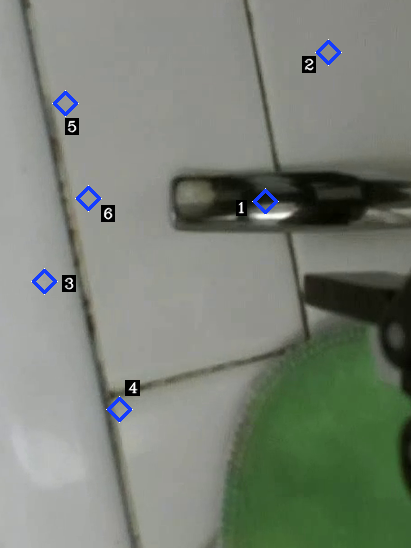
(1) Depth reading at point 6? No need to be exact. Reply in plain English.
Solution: Point 6 appears at a camera distance of 17 cm.
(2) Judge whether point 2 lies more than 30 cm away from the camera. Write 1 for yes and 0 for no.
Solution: 0
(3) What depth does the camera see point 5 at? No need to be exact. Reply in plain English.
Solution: The distance from the camera to point 5 is 17 cm.
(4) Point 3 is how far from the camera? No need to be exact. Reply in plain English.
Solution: In camera coordinates, point 3 has a depth of 17 cm.
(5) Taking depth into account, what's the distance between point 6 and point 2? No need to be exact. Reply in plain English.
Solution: The vector from point 6 to point 2 has a length of 8 cm.
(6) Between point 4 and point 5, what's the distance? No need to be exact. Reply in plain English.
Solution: distance from point 4 to point 5 is roughly 8 cm
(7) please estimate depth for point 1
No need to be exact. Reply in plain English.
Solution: Point 1 sits 17 cm from the camera.
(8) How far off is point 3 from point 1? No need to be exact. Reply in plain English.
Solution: The straight-line distance between point 1 and point 3 is 6 cm.
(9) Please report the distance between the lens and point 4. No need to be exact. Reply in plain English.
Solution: As far as I can tell, point 4 is 17 cm from the camera.
